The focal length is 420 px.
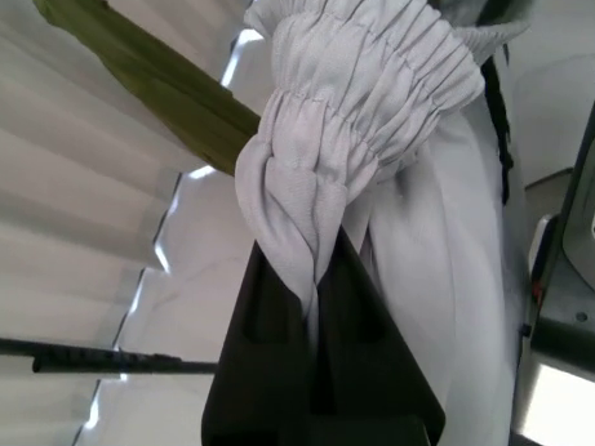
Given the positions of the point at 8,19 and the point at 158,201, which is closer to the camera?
the point at 8,19

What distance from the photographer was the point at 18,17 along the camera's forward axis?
101.1cm

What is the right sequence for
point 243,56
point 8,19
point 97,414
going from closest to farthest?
point 8,19 < point 97,414 < point 243,56

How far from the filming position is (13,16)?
3.282 feet

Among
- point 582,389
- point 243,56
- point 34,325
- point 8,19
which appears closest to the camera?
point 582,389

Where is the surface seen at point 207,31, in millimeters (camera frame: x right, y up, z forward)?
(-349, 739, 1589)

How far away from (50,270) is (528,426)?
4.435ft

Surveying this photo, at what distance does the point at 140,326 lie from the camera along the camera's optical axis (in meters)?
1.51

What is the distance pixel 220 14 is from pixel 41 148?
0.87 meters

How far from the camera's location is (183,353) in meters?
1.38

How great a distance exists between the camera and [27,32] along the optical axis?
1.04m

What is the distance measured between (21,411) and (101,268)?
51.0cm

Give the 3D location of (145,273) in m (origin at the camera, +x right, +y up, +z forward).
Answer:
(-0.586, -0.197, 1.567)

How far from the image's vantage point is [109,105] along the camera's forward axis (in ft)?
4.21

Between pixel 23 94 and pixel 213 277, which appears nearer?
pixel 23 94

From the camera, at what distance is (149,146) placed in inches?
57.67

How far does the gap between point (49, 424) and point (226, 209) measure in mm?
957

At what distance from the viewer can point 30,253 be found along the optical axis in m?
1.19

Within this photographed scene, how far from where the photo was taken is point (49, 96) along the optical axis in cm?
113.6

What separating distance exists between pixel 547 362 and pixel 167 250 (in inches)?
56.44

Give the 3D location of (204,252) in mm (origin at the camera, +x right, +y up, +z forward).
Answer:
(-334, -105, 1481)

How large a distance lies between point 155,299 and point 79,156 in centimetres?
58.0
